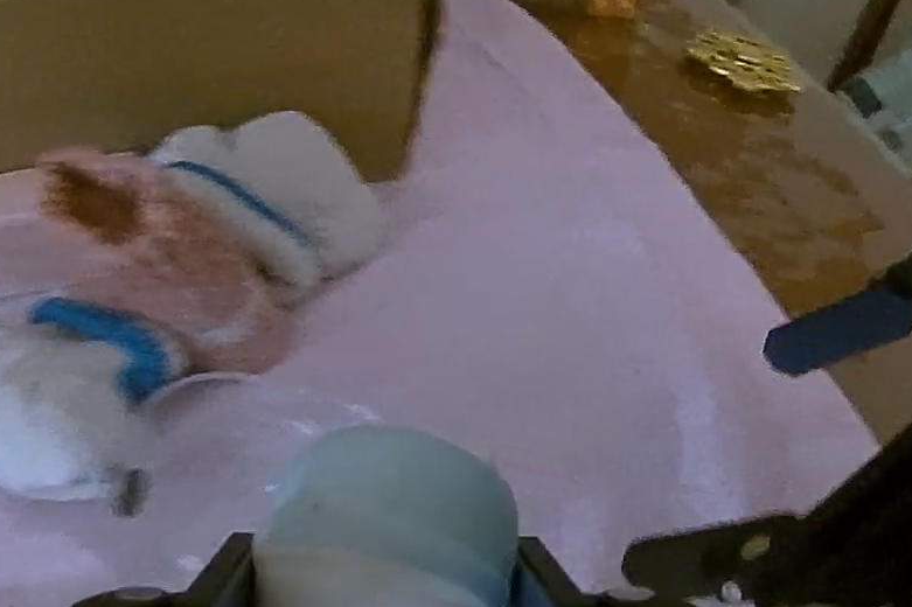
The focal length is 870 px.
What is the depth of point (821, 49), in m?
1.138
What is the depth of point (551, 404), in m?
0.290
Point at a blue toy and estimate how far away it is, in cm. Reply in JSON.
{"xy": [387, 557], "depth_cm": 12.4}
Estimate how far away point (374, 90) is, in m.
0.323
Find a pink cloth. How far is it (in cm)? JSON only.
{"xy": [515, 312], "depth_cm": 31.7}
